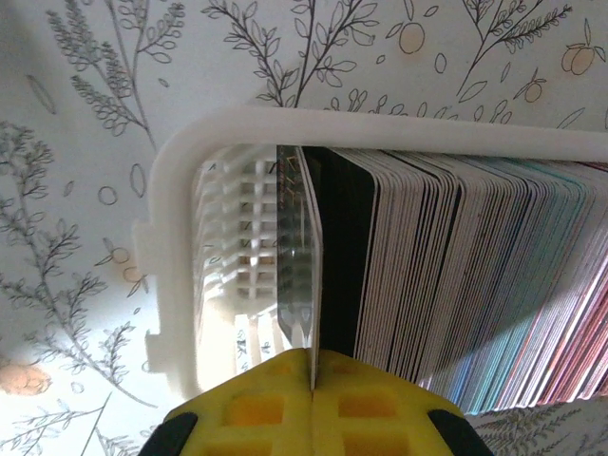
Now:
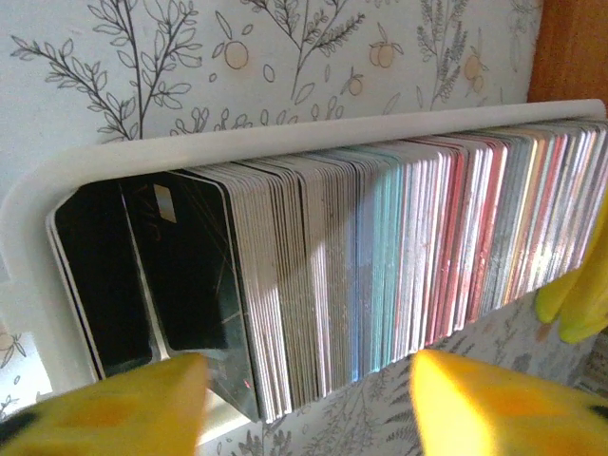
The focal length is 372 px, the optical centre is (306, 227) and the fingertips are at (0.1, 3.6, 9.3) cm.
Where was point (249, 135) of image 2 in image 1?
[412, 125]
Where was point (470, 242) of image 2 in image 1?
out of view
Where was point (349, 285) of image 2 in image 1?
[477, 316]
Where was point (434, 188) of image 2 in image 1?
out of view
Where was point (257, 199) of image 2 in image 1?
[408, 199]
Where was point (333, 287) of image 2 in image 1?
[459, 313]
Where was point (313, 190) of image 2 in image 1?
[472, 202]
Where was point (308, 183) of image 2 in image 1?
[468, 193]
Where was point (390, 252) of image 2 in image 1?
[536, 292]
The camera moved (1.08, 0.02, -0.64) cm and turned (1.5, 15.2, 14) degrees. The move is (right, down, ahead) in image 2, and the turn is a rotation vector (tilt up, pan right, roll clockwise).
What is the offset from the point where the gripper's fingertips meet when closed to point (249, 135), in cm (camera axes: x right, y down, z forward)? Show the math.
In image 1: (412, 125)
Lens distortion: small
With the camera's turn undone = (412, 125) rotated by (-1.5, -15.2, -14) degrees = (286, 128)
Parallax in x = 286 - 249 = 37 px
Pixels from centre = 286 - 306 = -20 px
Depth = (focal length · move right - pixels from centre · move ahead) / parallax = (372 · 1.08 - (-20) · (-0.64)) / 37 = (401.76 - 12.8) / 37 = 388.96 / 37 = 10.5 cm
Right of the camera = (x - centre x) · depth / focal length = (249 - 306) · 10.5 / 372 = -1.6 cm
Down from the camera = (y - centre y) · depth / focal length = (135 - 227) · 10.5 / 372 = -2.6 cm
From the fingertips = (right, down, depth) - fingertips = (-1.6, -2.6, 10.5) - (0.1, 3.6, 9.3) = (-1.7, -6.2, 1.2) cm
Between the fingers? no
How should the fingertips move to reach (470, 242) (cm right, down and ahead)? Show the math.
In image 1: out of view, so can't triangulate
Depth by eye ≈ 14.5 cm
Right of the camera = (x - centre x) · depth / focal length = (470 - 306) · 14.5 / 372 = 6.4 cm
Down from the camera = (y - centre y) · depth / focal length = (242 - 227) · 14.5 / 372 = 0.6 cm
From the fingertips = (right, down, depth) - fingertips = (6.4, 0.6, 14.5) - (0.1, 3.6, 9.3) = (6.3, -3.0, 5.2) cm
Between the fingers? no
